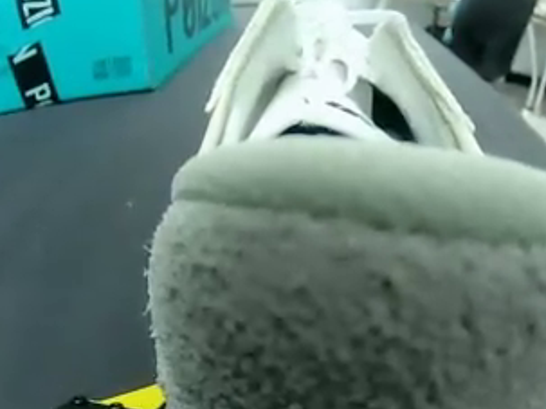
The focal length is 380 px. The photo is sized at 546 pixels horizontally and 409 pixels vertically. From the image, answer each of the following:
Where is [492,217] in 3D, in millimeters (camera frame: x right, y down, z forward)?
(26, 1, 40)

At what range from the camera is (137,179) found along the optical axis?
0.796 feet

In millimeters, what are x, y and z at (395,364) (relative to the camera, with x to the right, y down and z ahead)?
(15, 20, 44)

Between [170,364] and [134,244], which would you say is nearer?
[170,364]

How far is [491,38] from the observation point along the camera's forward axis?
68.70 inches

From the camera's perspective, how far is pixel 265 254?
0.045 m

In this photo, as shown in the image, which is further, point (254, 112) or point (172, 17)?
point (172, 17)

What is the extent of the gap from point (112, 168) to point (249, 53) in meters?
0.188

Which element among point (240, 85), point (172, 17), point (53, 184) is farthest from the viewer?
point (172, 17)

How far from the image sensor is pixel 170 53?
40.4 cm

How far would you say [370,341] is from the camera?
44mm

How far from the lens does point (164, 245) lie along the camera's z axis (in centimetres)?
5.1

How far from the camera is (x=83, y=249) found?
19.0cm

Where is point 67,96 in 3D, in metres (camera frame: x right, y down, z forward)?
(-0.236, -0.125, 0.377)

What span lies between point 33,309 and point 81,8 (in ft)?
0.996

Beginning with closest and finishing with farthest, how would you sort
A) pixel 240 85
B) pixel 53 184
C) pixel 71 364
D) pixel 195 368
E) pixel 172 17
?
pixel 195 368 → pixel 240 85 → pixel 71 364 → pixel 53 184 → pixel 172 17

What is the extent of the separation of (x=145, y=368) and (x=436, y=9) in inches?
107.27

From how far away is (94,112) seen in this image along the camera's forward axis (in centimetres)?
34.6

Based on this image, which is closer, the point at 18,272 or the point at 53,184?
the point at 18,272

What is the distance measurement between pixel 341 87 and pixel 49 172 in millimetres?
239

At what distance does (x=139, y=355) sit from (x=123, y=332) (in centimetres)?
1.5

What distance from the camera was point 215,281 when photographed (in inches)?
1.85

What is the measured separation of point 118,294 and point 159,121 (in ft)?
0.617
